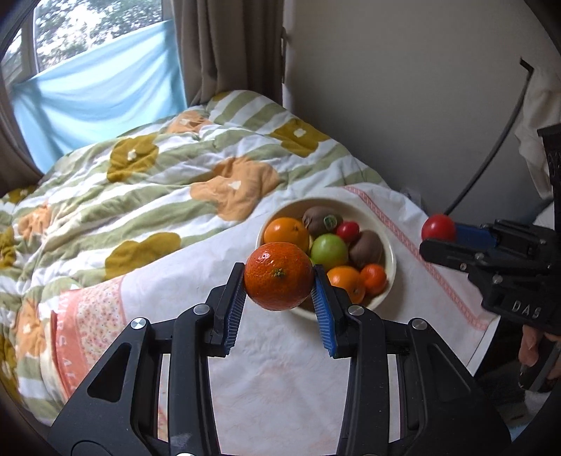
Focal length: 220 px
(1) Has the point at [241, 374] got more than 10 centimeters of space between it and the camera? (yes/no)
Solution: yes
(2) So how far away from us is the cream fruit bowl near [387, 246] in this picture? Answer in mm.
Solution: 291
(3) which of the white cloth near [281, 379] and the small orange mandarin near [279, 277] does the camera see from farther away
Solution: white cloth
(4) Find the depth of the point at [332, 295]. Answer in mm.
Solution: 89
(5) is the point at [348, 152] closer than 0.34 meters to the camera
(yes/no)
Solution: no
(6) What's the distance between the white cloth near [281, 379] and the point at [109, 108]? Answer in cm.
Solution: 147.2
